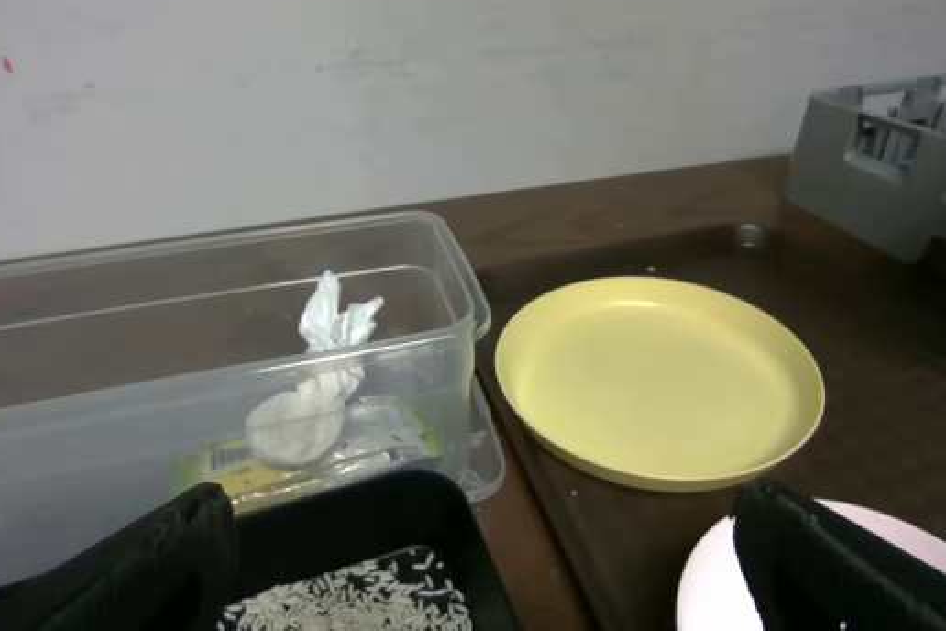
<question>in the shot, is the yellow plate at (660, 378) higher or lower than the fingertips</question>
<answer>higher</answer>
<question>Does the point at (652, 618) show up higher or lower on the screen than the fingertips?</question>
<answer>lower</answer>
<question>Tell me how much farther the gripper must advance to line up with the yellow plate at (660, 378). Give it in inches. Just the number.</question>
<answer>9.2</answer>
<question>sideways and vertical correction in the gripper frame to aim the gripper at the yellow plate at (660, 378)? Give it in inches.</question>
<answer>right 4.3, down 5.1</answer>
